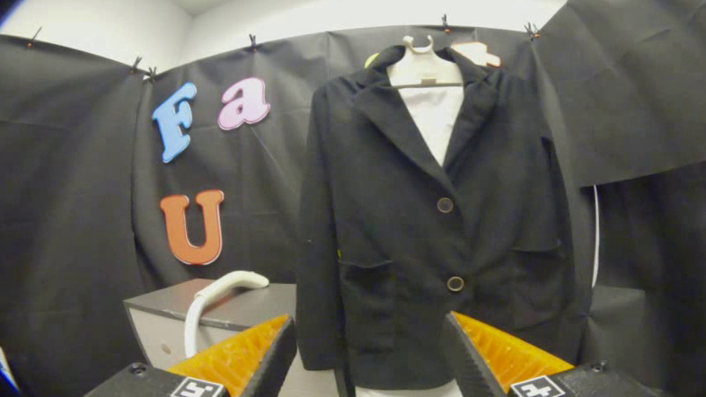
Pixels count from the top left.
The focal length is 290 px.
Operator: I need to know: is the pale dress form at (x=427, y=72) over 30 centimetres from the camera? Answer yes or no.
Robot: yes
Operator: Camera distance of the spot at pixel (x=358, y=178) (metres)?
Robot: 0.415 metres, roughly.
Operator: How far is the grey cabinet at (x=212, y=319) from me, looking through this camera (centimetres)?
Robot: It's roughly 45.3 centimetres from the lens.
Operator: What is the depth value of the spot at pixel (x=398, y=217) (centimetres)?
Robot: The camera is 39.9 centimetres from the spot at pixel (x=398, y=217).
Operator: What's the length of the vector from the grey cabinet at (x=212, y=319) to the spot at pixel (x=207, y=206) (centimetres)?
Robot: Approximately 60.1 centimetres.
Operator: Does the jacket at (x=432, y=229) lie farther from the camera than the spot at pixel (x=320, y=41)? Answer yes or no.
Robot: no
